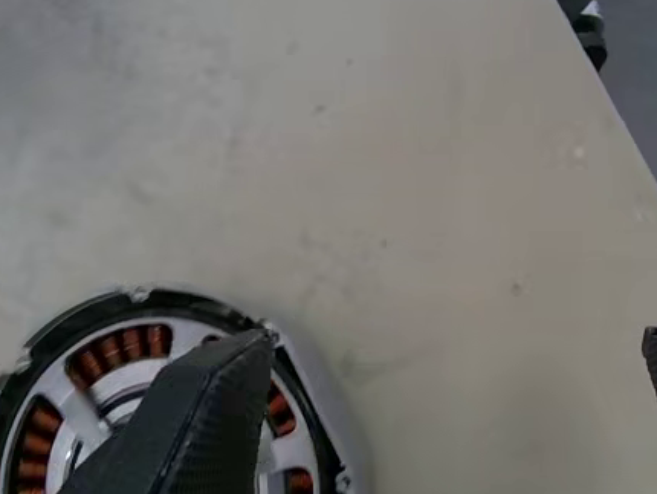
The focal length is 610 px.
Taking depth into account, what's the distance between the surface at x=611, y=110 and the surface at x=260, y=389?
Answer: 108 mm
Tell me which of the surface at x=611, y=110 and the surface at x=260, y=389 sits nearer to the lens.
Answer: the surface at x=260, y=389
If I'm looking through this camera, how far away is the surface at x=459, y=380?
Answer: 136 mm
